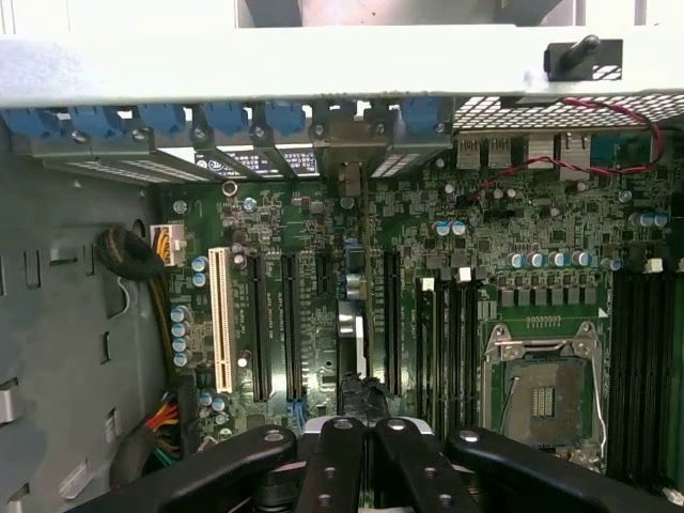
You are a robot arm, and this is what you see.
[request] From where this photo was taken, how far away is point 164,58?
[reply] 9.9cm
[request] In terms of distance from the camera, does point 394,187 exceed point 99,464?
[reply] yes
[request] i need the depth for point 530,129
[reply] 21.6cm
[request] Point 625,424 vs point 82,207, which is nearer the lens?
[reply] point 82,207
